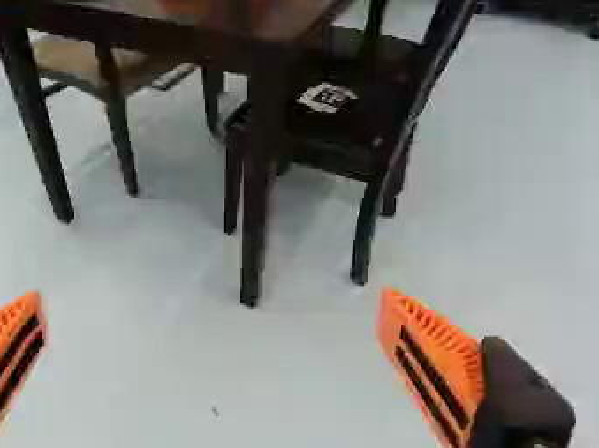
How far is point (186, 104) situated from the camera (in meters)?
1.914

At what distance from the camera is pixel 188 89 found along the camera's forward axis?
2.034 meters

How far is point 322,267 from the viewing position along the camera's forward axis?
4.268 ft

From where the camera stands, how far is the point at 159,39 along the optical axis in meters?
0.717

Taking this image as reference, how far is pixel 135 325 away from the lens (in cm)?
104.8

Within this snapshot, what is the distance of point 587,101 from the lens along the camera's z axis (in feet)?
7.480

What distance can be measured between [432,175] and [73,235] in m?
1.282

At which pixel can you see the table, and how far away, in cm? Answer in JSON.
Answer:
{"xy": [142, 18], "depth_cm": 70.0}

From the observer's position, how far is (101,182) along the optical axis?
142.7 cm

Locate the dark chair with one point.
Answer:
[380, 119]

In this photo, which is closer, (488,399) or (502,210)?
(488,399)

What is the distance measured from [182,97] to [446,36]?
4.733 feet

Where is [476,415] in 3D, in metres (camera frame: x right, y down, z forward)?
(0.046, 0.052, 0.130)

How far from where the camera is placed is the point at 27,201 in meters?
1.297

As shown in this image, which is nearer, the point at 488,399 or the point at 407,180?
the point at 488,399

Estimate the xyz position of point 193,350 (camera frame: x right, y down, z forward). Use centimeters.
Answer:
(-26.4, 31.2, 103.1)

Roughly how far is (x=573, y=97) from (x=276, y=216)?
5.630 feet

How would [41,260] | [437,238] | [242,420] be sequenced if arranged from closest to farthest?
[242,420]
[41,260]
[437,238]

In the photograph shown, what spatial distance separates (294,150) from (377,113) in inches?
9.42
